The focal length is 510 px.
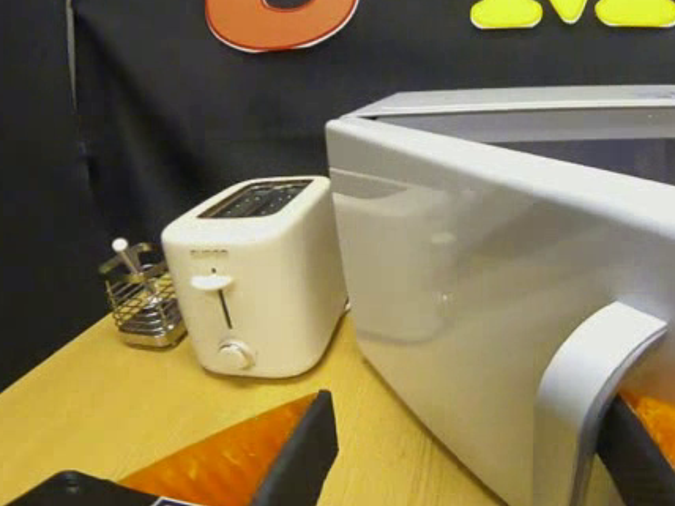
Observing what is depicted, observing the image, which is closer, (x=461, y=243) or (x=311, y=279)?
(x=461, y=243)

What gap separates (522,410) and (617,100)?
280 mm

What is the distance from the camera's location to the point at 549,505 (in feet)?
0.501

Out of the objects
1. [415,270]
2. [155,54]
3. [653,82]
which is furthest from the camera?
[155,54]

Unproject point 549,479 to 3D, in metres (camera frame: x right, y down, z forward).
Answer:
(0.066, 0.092, 0.148)

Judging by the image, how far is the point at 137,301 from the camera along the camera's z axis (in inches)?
19.82

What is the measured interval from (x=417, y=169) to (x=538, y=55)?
0.554m

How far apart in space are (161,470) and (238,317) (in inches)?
12.19

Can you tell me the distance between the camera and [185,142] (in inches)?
31.05

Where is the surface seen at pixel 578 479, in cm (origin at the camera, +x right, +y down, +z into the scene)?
(7.0, 8.8, 13.6)

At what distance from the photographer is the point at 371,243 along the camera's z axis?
330mm

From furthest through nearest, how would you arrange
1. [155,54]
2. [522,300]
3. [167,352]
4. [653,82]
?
1. [155,54]
2. [653,82]
3. [167,352]
4. [522,300]

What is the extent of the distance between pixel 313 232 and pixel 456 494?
0.906ft

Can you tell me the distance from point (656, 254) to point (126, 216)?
0.887 metres

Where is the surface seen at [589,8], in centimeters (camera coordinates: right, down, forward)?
(35.8, -41.3, 59.7)

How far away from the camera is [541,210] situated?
0.158 meters

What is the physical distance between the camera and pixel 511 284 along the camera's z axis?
18.7 cm

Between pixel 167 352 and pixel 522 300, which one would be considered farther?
pixel 167 352

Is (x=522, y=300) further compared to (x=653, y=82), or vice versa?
(x=653, y=82)

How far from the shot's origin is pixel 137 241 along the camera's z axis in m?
0.876

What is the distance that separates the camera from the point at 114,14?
0.730 meters

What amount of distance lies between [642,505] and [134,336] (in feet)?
1.684

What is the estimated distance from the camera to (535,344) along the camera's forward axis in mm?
182
